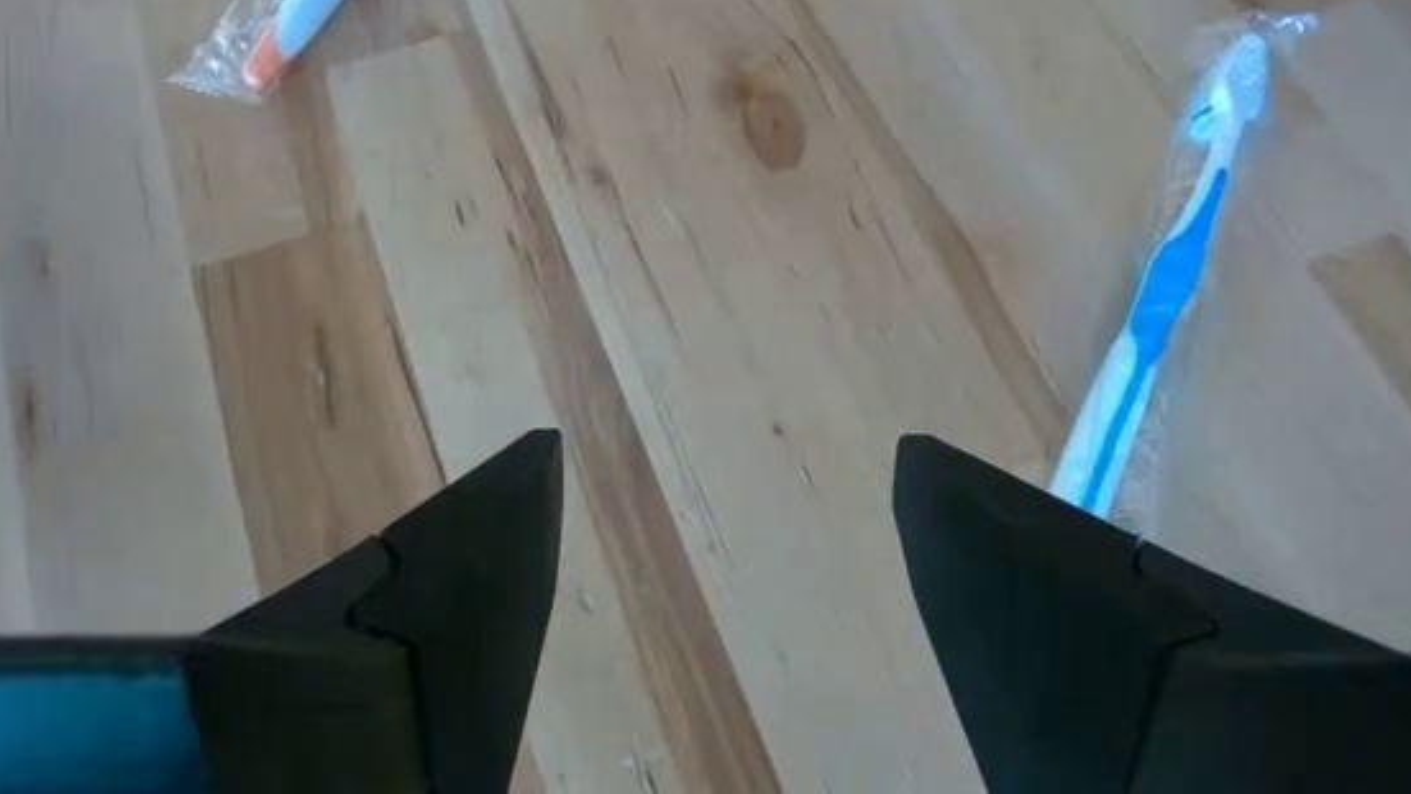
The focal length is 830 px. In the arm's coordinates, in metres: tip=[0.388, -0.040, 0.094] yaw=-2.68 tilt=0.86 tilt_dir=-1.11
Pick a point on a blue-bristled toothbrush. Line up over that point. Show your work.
Blue-bristled toothbrush: pixel (1227, 101)
Where the gripper would land: (702, 608)
Gap right in the picture ≈ 0.146 m
Gap up in the picture ≈ 0.130 m
Picture right, in the arm's axes = (cos(yaw), sin(yaw)) = (cos(-2.68), sin(-2.68)) = (-0.895, -0.445)
Picture up, in the arm's axes = (-sin(yaw), cos(yaw)) = (0.445, -0.895)
Move = gap right × picture right + gap up × picture up = 0.146 × (-0.895, -0.445) + 0.130 × (0.445, -0.895) = (-0.073, -0.181) m
Goal = tip + move = (0.388, -0.040) + (-0.073, -0.181) = (0.315, -0.221) m
Length of the move = √((-0.073)² + (-0.181)²) = 0.195 m
Lined up before moving (within 0.02 m)? 0.195 ≥ 0.02, so no
